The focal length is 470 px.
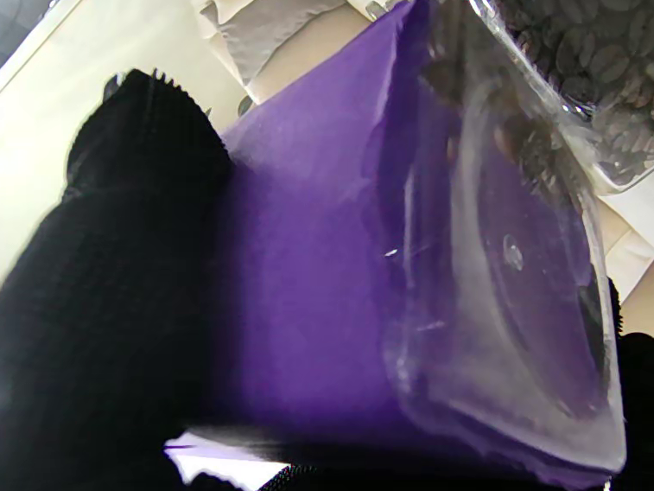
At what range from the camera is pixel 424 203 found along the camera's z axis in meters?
0.061

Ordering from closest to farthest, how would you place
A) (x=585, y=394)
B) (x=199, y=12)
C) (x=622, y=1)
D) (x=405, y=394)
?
(x=405, y=394) → (x=585, y=394) → (x=622, y=1) → (x=199, y=12)

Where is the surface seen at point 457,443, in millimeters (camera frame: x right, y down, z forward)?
(16, 24, 55)

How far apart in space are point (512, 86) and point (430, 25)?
0.073ft

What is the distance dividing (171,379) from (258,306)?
15 millimetres

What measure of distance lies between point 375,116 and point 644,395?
9.3cm

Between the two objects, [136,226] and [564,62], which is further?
[564,62]

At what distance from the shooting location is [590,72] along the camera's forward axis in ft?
0.374

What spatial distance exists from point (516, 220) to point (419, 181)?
21 millimetres

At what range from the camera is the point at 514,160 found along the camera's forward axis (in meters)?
0.076

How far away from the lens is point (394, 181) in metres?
0.062

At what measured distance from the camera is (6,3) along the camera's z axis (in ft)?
11.030

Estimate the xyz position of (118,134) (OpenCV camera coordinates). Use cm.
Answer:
(-2.9, -1.6, 7.1)

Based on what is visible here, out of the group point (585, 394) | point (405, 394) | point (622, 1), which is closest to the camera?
point (405, 394)

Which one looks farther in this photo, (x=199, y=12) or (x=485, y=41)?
(x=199, y=12)

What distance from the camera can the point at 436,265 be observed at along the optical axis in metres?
0.059

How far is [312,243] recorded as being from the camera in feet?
0.215

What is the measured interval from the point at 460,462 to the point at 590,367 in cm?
3.5

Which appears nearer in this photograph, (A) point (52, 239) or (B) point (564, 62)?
(A) point (52, 239)

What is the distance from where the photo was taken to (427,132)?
0.064 m

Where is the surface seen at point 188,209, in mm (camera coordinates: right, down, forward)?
(-20, -5, 74)

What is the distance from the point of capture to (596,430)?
0.072m

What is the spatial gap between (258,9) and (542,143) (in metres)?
0.828
